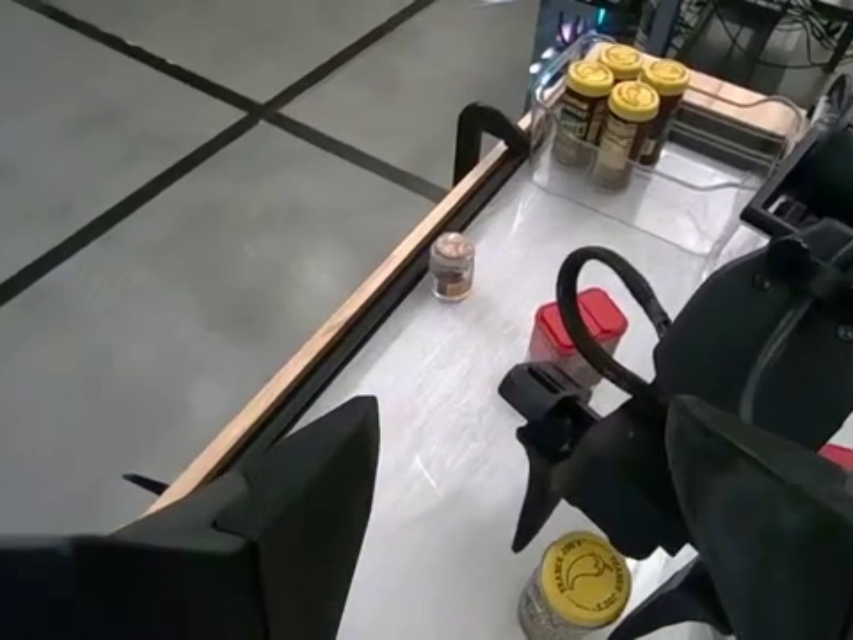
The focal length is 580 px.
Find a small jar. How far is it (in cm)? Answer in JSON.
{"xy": [450, 251], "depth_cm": 51.5}
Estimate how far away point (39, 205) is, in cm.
177.8
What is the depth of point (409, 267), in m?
0.565
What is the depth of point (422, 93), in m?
2.265
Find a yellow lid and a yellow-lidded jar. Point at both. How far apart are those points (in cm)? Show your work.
Yellow lid: at (589, 77), depth ~ 59.6 cm
Yellow-lidded jar: at (633, 104), depth ~ 57.6 cm
Gap across the image ~ 5.4 cm
Depth gap = 59.6 - 57.6 = 2.0 cm
Total distance = sqrt(gap across the image**2 + depth gap**2) = sqrt(5.4**2 + 2.0**2) = 5.8 cm
